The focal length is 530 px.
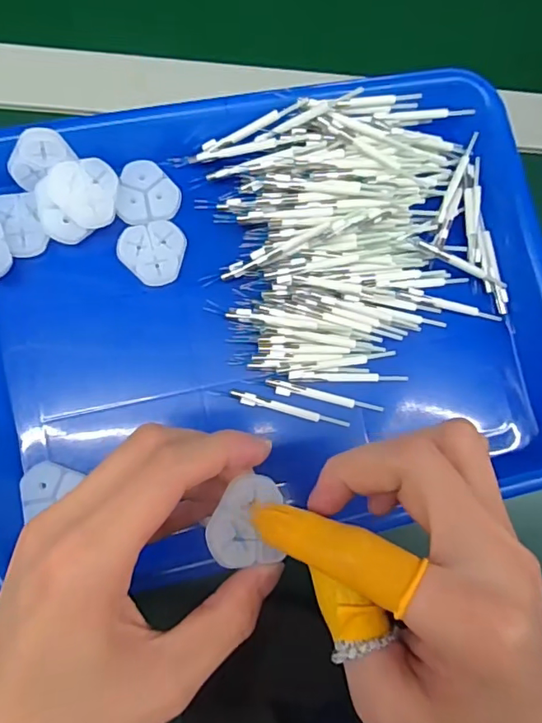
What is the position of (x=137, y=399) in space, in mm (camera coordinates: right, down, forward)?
(-75, 22, 292)

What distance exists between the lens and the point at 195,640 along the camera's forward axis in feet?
0.620

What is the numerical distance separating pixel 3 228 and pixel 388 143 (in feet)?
0.705

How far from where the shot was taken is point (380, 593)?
166mm

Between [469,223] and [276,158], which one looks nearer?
[276,158]

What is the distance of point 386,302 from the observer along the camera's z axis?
0.308m

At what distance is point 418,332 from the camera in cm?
31.5

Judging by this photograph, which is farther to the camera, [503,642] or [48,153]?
[48,153]

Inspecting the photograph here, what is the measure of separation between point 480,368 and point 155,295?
19.8 centimetres

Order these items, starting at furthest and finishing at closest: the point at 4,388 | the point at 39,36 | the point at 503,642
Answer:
the point at 39,36 → the point at 4,388 → the point at 503,642

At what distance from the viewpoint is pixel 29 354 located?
0.936 feet

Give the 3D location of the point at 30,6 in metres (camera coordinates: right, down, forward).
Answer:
(-0.327, -0.479, 0.725)

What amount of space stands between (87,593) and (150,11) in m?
0.851

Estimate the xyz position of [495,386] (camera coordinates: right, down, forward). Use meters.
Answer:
(0.134, 0.016, 0.324)

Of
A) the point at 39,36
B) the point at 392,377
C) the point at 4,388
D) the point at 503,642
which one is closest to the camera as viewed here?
the point at 503,642

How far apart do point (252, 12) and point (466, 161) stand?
61.3cm

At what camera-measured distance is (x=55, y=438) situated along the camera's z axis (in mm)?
280

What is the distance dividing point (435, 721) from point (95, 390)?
0.718 feet

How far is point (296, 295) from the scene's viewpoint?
0.293 meters

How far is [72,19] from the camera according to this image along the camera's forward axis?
29.77 inches

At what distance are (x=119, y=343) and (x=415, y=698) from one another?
220mm

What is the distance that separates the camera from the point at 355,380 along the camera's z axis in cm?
30.6

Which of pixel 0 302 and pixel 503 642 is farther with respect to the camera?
pixel 0 302
